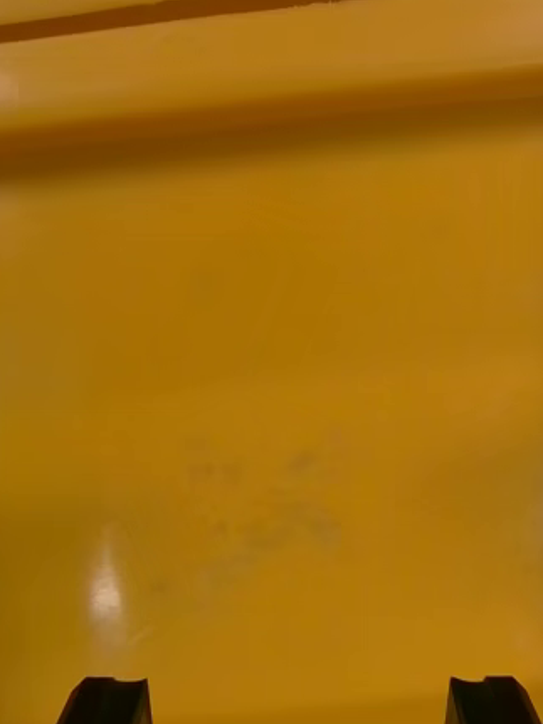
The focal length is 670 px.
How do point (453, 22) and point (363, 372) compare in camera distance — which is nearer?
point (453, 22)

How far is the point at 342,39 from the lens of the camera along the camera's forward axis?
12.7 centimetres

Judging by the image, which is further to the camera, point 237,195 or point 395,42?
point 237,195

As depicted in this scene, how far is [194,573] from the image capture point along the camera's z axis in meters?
0.246

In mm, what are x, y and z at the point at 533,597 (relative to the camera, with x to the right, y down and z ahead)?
(101, 91, 249)

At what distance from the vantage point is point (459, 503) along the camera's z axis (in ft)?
0.771

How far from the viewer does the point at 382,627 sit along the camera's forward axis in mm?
253

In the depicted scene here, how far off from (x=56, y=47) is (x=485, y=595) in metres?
0.228

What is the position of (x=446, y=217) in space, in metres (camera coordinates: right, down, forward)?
(0.054, -0.044, 0.202)

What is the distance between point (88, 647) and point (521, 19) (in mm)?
251

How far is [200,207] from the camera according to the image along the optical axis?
0.202 m

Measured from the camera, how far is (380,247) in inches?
8.09

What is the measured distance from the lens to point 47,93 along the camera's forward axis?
0.131 metres

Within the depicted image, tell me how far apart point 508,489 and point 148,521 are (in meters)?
0.129

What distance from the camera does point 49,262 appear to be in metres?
0.208

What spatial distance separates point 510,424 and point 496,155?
0.089 metres

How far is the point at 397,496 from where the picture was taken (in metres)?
0.235

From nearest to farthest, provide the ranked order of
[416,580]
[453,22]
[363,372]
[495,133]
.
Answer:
[453,22], [495,133], [363,372], [416,580]

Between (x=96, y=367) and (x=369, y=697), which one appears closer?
(x=96, y=367)

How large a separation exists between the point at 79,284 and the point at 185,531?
0.311 ft

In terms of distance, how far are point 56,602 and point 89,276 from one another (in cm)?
12.7

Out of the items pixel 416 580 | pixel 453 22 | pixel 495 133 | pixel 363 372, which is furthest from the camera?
pixel 416 580

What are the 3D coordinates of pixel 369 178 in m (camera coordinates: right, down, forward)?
(0.029, -0.055, 0.199)
